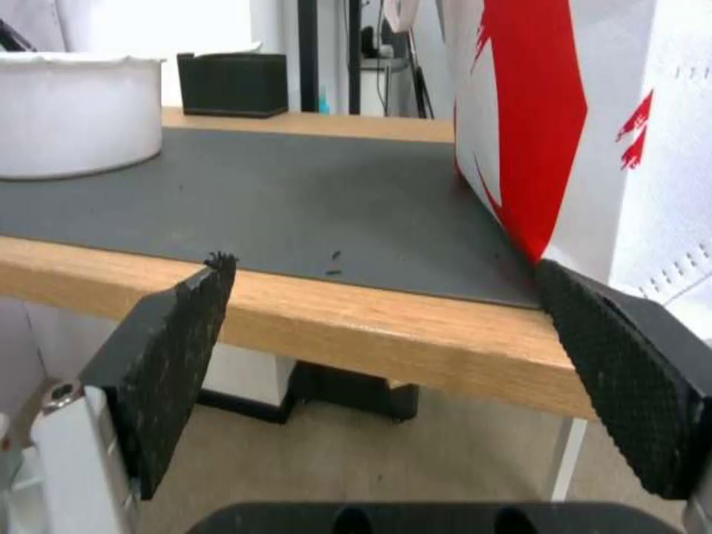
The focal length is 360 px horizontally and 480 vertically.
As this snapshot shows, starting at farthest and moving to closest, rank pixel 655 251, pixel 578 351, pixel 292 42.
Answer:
pixel 292 42 → pixel 655 251 → pixel 578 351

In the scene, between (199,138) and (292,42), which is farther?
(292,42)

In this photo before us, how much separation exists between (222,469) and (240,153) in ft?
2.83

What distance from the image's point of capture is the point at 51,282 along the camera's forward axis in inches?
10.83

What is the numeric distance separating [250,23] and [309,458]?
92.8 centimetres

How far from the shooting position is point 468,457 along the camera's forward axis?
44.55 inches

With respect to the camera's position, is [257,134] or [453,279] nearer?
[453,279]

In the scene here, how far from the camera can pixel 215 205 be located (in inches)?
14.03

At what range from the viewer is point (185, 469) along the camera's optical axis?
1.10 meters

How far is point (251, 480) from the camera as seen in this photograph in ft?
3.51

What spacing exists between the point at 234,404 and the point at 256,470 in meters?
0.23

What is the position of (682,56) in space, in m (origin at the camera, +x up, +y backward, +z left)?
(0.068, -0.153, -0.139)

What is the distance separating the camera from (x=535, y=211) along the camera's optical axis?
0.712 ft

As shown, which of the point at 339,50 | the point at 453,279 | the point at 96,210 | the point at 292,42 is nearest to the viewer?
the point at 453,279

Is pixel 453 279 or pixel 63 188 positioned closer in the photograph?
pixel 453 279

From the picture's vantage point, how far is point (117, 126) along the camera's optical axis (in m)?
0.41

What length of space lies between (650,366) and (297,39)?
1184 mm

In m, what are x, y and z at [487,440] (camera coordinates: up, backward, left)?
(-0.425, -1.181, -0.427)

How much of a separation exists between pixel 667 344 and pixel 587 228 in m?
0.12

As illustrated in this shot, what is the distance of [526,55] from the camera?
7.74 inches

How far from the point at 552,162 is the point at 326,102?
1.21 m

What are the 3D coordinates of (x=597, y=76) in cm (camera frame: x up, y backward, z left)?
(6.7, -16.6, -11.2)

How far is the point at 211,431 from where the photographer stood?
120.2cm
